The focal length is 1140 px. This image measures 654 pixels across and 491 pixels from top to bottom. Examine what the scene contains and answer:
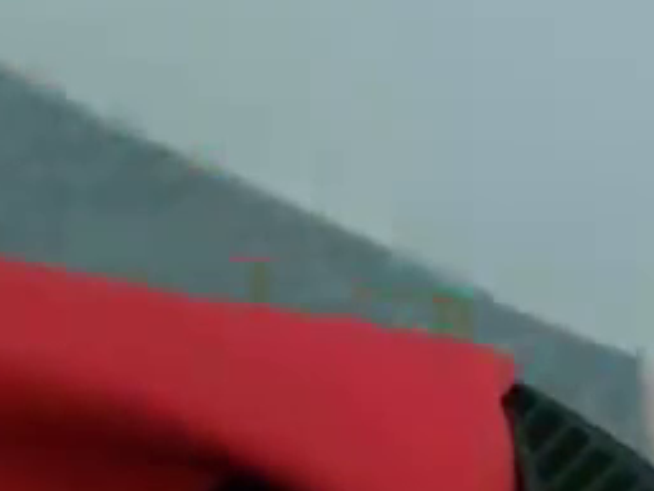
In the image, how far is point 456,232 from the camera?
2.304 feet

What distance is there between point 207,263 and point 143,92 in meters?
0.094

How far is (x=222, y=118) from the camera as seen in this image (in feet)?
2.037

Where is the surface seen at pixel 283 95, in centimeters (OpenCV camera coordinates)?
(-2.3, -7.9, 61.4)

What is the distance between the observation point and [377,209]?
0.681 m

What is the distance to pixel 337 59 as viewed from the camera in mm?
600

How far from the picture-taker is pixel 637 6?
590mm

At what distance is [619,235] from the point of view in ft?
2.346

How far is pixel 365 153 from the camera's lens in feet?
2.128

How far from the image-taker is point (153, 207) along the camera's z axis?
583mm

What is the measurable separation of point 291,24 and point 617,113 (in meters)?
0.197

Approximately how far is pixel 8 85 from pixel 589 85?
29.6 centimetres

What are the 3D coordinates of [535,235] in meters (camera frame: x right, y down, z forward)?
(0.129, -0.006, 0.709)

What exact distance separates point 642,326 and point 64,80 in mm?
417

